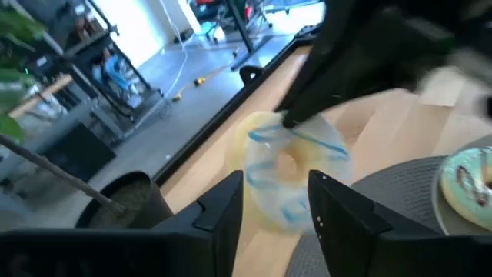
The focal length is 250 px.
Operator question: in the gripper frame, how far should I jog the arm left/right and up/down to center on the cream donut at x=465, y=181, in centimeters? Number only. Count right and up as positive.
[19.0, -5.7]

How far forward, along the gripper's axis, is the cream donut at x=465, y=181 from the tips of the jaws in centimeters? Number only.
10.5

